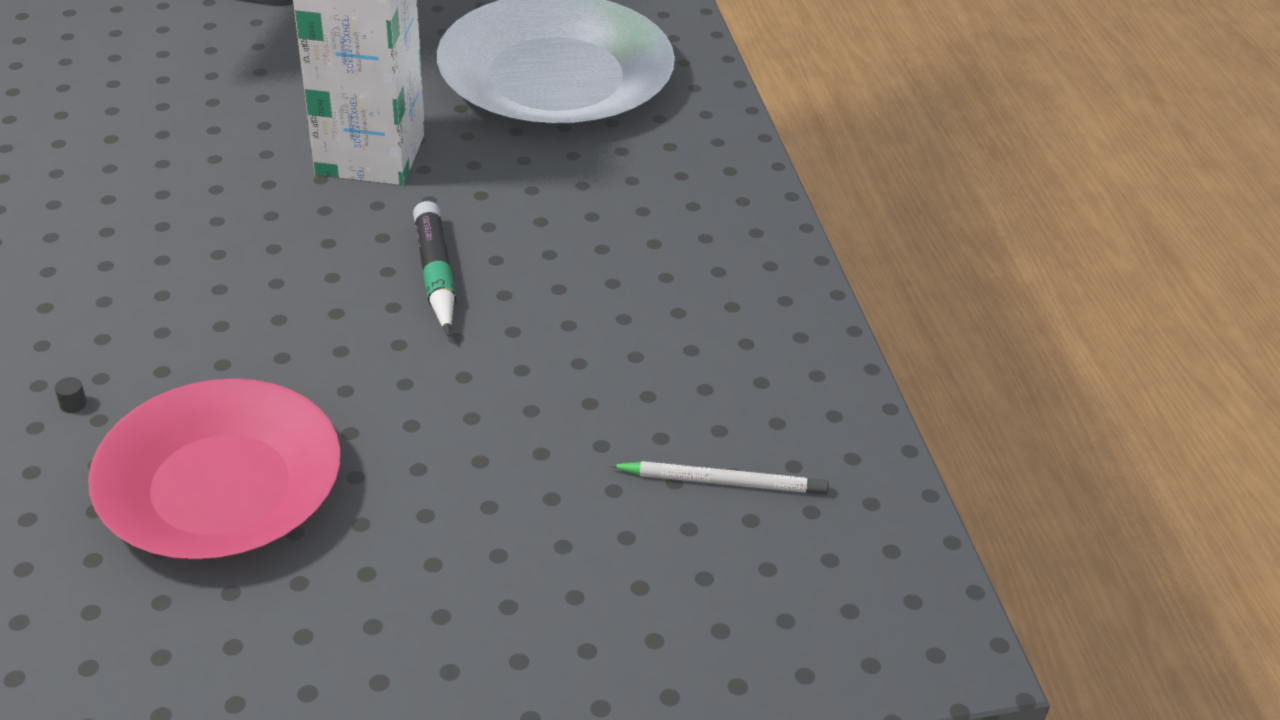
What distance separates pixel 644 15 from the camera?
1338 mm

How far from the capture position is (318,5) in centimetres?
105.9

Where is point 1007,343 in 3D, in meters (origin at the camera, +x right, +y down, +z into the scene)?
(0.470, -0.021, 2.033)

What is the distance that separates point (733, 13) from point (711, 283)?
1597 mm

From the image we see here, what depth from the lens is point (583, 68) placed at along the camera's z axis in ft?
4.161

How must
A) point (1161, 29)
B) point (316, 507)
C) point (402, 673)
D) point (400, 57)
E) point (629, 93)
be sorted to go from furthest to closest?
point (1161, 29) > point (629, 93) > point (400, 57) > point (316, 507) > point (402, 673)

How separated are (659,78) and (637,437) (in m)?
0.371

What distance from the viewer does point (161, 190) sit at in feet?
3.734

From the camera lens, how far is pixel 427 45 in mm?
1291

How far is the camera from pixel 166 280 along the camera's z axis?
106.7 cm

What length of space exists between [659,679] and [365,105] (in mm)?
480

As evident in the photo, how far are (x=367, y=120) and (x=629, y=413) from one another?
0.301 meters

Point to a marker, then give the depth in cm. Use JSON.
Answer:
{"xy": [435, 262], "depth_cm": 106.3}

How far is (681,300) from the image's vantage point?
3.521ft

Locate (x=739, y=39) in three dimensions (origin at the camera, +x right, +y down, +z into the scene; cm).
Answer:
(15.9, -51.2, 253.9)

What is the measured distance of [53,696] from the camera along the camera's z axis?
824 millimetres

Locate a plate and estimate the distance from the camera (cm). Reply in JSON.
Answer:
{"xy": [214, 468], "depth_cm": 93.9}

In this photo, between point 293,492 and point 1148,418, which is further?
point 1148,418

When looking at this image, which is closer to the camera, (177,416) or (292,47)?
(177,416)
